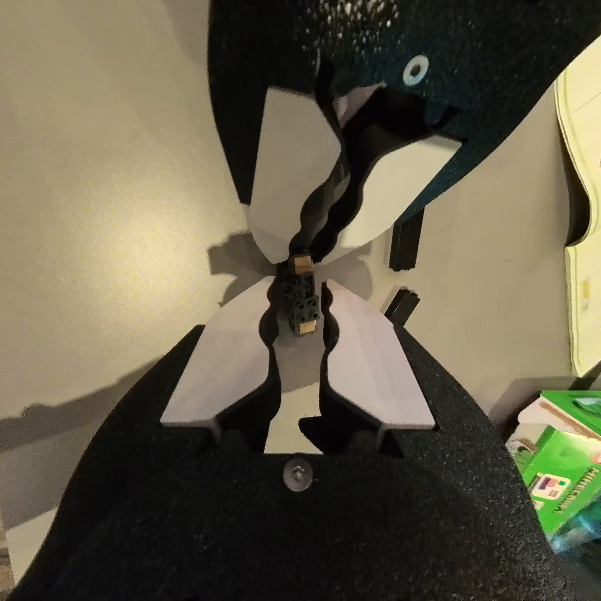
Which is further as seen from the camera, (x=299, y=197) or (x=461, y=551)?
(x=299, y=197)

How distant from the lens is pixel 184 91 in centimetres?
11.2

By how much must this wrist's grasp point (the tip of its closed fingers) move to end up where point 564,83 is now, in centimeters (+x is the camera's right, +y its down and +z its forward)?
(16.6, -12.7, 1.5)

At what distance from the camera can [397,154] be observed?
8.5 centimetres

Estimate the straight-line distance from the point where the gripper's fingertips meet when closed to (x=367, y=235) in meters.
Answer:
0.044

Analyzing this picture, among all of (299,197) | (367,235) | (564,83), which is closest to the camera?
(299,197)

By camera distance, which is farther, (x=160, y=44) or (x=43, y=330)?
(x=43, y=330)

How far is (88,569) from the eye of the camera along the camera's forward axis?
38 mm

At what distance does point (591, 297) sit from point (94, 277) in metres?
0.421

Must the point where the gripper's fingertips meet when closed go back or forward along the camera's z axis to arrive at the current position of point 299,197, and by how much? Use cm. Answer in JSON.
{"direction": "back", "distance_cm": 4.7}

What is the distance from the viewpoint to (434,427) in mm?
62

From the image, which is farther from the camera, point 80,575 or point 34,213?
point 34,213

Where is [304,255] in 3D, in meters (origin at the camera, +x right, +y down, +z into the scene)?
(0.002, -0.025, 0.138)

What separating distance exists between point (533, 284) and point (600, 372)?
0.241m

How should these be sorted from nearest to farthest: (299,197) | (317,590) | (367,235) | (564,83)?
(317,590) → (299,197) → (367,235) → (564,83)

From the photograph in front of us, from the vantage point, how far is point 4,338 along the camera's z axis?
13.1 cm

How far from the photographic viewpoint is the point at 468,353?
242 millimetres

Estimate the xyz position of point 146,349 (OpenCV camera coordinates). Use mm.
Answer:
(-94, 30, 154)

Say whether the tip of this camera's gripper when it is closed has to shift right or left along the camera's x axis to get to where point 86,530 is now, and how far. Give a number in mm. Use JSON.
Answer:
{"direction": "left", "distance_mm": 39}

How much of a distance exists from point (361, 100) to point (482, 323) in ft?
0.683

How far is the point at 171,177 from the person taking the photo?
4.86 inches

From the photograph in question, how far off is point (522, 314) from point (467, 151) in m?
0.227

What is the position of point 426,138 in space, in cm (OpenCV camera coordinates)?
(4.0, -5.2, 8.1)

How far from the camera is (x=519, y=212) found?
191 millimetres

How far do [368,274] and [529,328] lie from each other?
0.202 meters

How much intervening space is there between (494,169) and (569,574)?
3926 millimetres

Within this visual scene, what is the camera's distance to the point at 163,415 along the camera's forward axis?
64 mm
